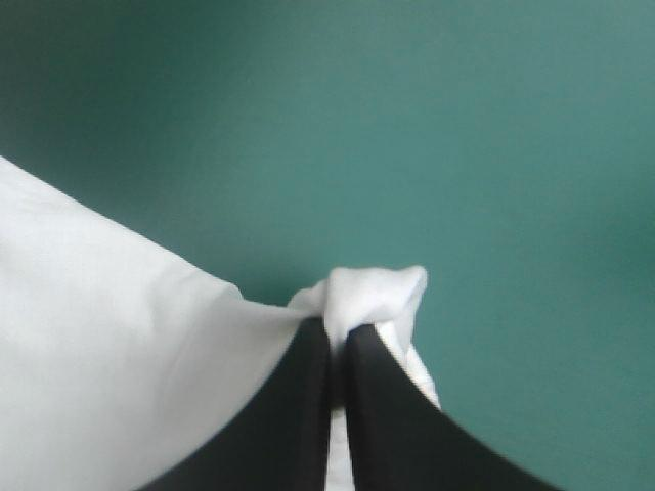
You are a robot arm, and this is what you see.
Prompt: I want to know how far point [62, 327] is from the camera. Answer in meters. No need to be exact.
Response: About 0.18 meters.

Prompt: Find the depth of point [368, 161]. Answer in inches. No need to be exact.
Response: It's 9 inches away.

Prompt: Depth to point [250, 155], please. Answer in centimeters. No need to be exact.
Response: 21 centimeters or so.

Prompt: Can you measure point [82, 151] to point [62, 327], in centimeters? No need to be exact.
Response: ~6 centimeters

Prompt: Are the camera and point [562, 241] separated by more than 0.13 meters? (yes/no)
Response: yes

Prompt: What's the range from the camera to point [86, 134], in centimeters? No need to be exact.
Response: Close to 19 centimeters.

